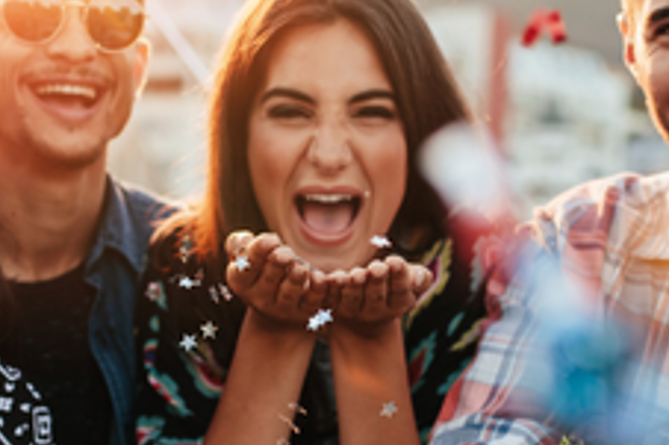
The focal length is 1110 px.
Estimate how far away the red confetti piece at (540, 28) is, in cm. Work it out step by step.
Endpoints: (520, 35), (568, 35)
True size ≈ 9.8 cm
Size in pixels = 568 - 520 = 48 px
Depth = focal length × true size / size in pixels = 1110 × 9.8 / 48 = 226.6 cm
